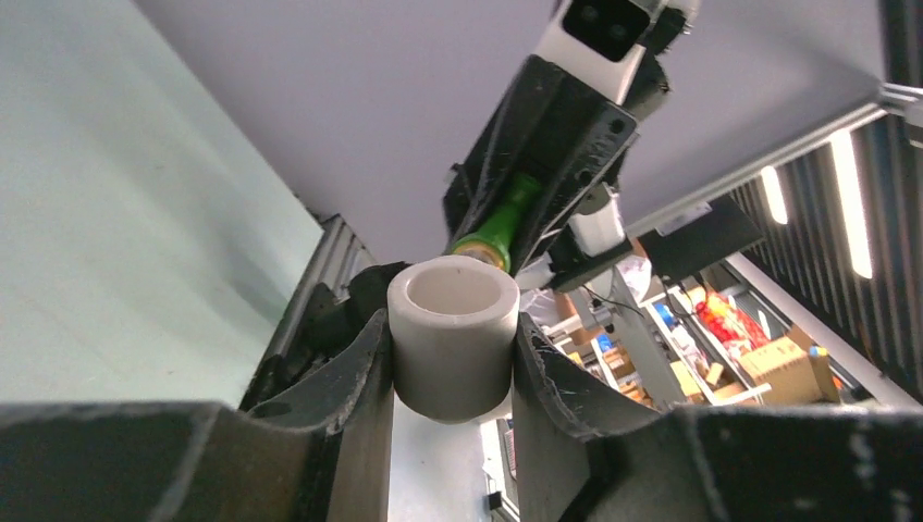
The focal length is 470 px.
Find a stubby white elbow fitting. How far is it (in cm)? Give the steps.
Pixel: (453, 294)
Opposite edges: (453, 256), (453, 422)
Size in the image = 422 - 256 = 166 px
Physical size ≈ 4.5 cm
Distance = focal length · physical size / size in the image = 470 · 4.5 / 166 = 12.7 cm
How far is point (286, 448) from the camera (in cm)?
4.7
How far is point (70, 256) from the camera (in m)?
0.363
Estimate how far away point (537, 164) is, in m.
0.276
